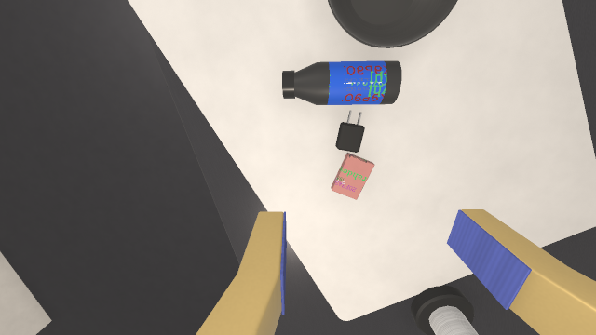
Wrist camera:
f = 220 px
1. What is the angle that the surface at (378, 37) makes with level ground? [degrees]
45
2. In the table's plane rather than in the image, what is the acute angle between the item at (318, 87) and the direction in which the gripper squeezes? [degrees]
1
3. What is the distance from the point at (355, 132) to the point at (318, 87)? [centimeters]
7
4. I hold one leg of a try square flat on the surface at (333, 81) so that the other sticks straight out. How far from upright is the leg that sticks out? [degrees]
3
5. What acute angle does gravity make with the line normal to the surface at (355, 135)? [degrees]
1
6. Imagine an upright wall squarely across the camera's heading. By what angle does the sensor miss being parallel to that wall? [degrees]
73
